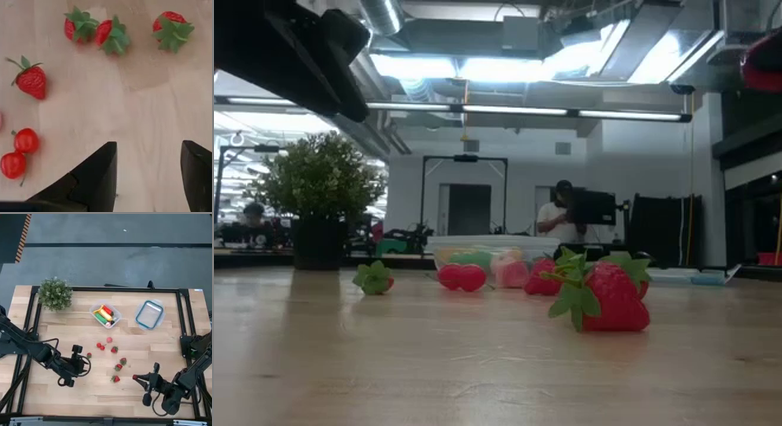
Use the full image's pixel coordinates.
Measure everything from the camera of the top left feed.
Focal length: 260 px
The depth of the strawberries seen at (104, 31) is 254 millimeters.
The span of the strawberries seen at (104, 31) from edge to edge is 33 millimeters.
